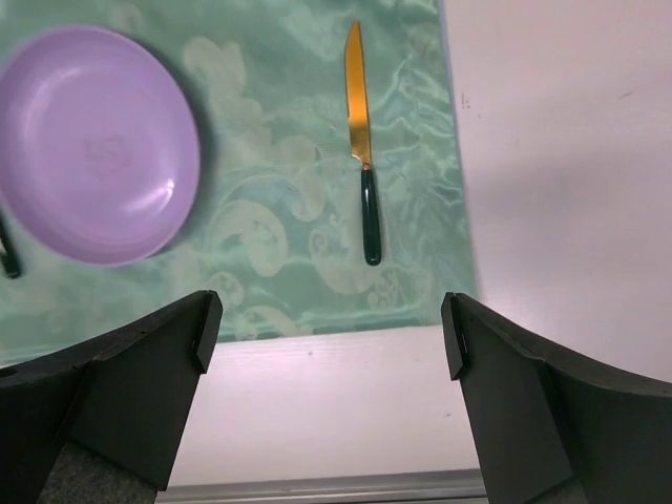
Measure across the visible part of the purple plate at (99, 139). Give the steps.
True size ≈ 19.8 cm
Opposite edges: (99, 28), (99, 265)
Apparent size = 265 - 28 = 237 px
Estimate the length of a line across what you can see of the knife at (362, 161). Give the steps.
True size ≈ 19.0 cm
Opposite edges: (350, 31), (373, 265)
Apparent size = √((373 - 350)² + (265 - 31)²) = 235 px
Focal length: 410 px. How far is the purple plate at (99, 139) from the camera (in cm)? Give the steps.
Distance = focal length × true size / apparent size = 410 × 19.8 / 237 = 34.3 cm
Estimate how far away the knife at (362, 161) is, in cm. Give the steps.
Distance = focal length × true size / apparent size = 410 × 19.0 / 235 = 33.1 cm
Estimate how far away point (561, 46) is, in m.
0.310
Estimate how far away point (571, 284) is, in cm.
34.5
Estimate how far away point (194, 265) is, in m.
0.379
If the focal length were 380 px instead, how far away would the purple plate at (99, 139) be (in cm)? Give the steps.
Distance = focal length × true size / apparent size = 380 × 19.8 / 237 = 31.7 cm
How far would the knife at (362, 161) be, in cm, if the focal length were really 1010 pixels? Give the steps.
Distance = focal length × true size / apparent size = 1010 × 19.0 / 235 = 81.7 cm
